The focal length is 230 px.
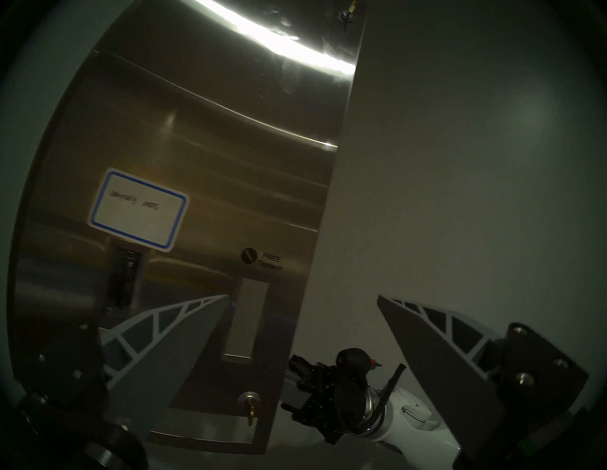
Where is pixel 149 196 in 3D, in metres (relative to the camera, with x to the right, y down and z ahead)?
(-0.145, -0.038, 0.204)

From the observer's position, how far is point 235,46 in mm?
240

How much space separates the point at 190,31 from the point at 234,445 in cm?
47.5

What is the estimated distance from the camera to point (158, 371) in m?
0.06

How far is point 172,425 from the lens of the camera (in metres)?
0.20

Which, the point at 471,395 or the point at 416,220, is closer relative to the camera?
the point at 471,395

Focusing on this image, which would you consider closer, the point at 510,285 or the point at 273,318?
the point at 273,318

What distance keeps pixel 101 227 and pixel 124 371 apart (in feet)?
0.66

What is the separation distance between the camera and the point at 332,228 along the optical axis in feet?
1.99

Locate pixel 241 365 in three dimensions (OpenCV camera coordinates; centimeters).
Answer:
(-6.3, 13.3, 22.6)

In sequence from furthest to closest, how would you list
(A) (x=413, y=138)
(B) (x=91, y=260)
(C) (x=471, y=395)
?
(A) (x=413, y=138)
(B) (x=91, y=260)
(C) (x=471, y=395)

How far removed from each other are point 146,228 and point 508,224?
0.66 meters

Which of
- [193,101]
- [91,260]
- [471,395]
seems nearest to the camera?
[471,395]

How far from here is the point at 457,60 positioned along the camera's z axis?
0.57m

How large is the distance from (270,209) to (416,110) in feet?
1.93

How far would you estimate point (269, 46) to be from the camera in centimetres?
25.5

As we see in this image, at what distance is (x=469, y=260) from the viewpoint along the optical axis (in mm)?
474

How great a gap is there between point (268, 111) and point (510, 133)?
2.037 feet

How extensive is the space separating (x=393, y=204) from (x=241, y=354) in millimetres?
488

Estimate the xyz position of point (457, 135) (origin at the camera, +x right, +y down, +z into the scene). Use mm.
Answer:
(397, -260, 539)

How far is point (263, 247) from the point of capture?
239 millimetres

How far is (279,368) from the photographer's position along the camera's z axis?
0.24 meters
